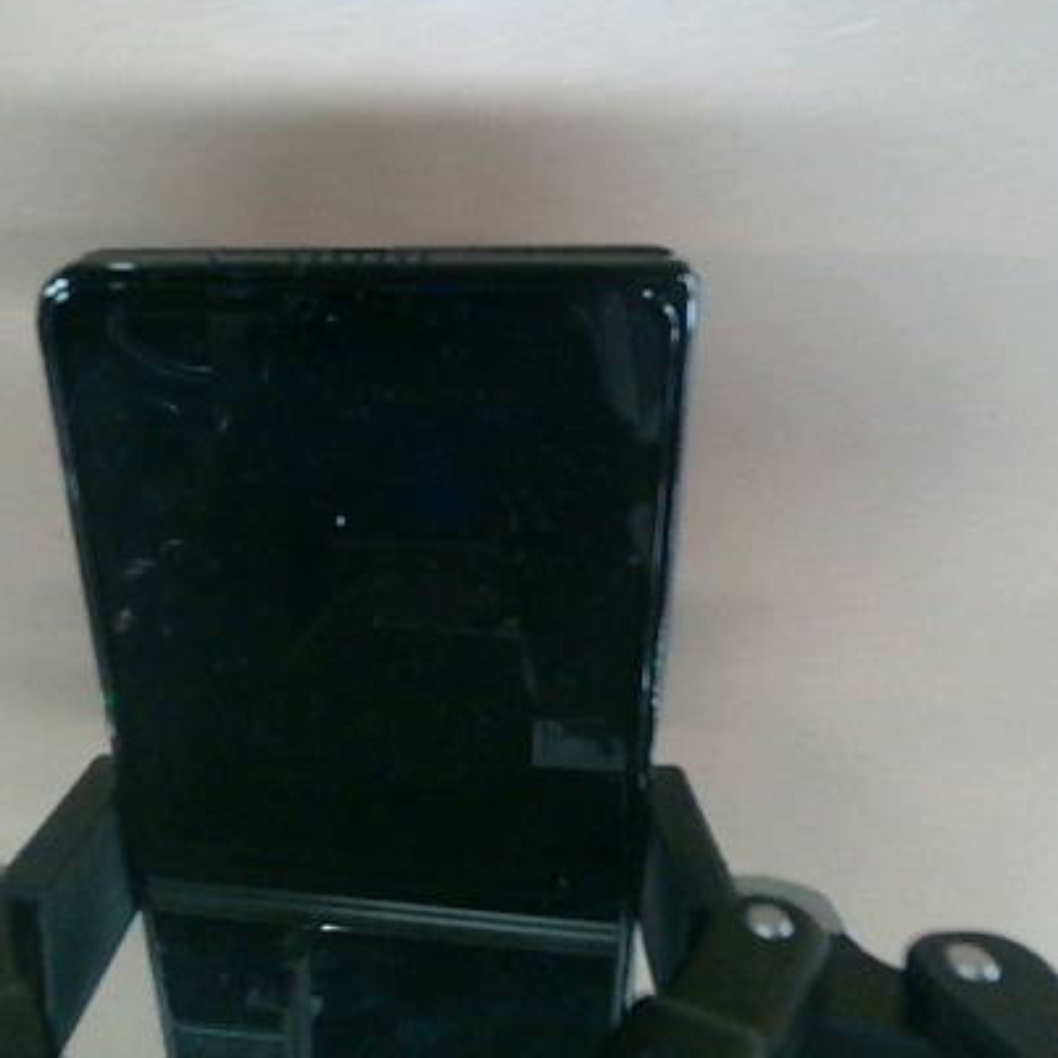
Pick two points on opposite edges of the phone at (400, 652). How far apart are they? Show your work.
True span ≈ 7.0 cm
Edge pixels: (98, 652), (659, 652)
Span in the image = 659 - 98 = 561 px
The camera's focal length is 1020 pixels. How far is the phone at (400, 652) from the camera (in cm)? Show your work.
Distance = focal length * true span / span in the image = 1020 * 7.0 / 561 = 12.7 cm
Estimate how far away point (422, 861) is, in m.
0.137
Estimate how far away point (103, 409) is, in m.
0.116
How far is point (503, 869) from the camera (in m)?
0.137
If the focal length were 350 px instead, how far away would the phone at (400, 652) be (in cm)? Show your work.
Distance = focal length * true span / span in the image = 350 * 7.0 / 561 = 4.4 cm
